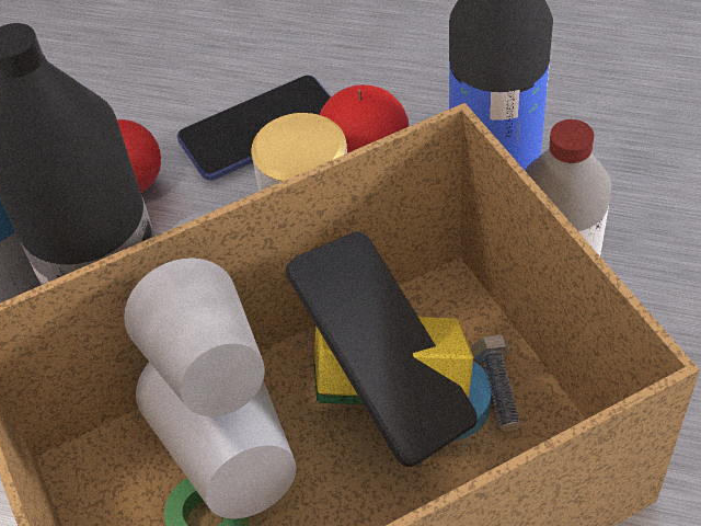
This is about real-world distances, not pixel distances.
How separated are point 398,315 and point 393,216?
0.336 ft

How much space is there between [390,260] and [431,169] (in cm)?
9.1

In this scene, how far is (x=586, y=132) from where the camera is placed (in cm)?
76.7

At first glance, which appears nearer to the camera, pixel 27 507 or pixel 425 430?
pixel 27 507

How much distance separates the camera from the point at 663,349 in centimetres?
65.8

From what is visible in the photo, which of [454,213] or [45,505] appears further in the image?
[454,213]

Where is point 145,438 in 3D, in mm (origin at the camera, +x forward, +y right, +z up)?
(831, -153, -131)

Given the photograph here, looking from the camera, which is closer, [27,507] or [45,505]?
[27,507]

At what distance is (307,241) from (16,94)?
236 millimetres

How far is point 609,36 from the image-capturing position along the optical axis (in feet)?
3.518

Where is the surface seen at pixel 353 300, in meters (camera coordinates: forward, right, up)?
(0.744, 0.002, -0.025)

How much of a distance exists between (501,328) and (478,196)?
0.112 metres

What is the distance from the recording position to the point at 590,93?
1.026 meters

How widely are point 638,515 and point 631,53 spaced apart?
0.478m

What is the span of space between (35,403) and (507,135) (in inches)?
15.86

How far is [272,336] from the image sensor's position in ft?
2.841

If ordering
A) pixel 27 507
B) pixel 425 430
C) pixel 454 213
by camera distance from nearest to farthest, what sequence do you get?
1. pixel 27 507
2. pixel 425 430
3. pixel 454 213

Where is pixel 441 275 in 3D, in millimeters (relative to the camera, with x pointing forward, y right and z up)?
(905, 75, -10)

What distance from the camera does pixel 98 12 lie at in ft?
3.772

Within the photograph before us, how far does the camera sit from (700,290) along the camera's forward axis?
88.1 centimetres

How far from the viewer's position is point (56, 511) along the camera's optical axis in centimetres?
79.9

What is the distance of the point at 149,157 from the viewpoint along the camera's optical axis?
95.2 cm

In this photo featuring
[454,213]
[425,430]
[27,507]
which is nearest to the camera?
[27,507]
